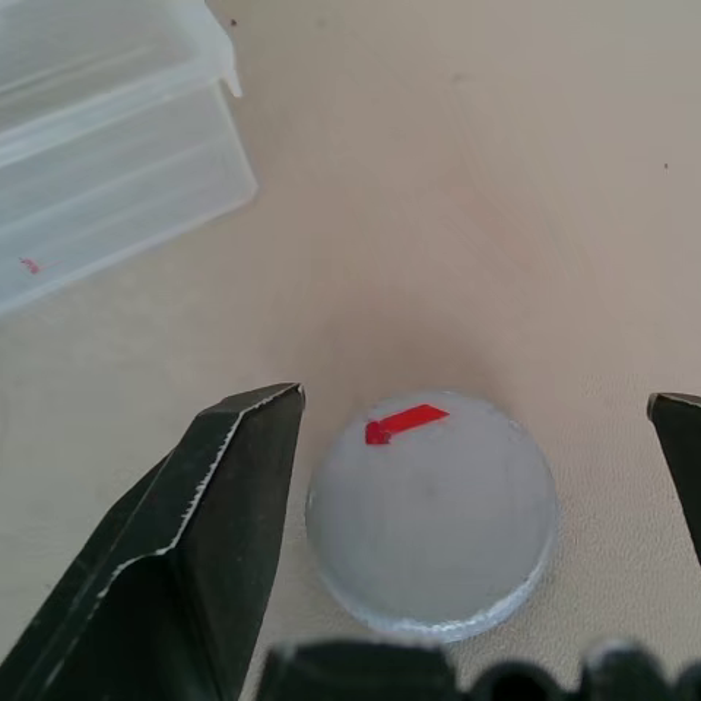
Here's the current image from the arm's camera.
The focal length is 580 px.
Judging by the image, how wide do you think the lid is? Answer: About 4.5 cm
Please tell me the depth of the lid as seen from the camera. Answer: About 10.1 cm
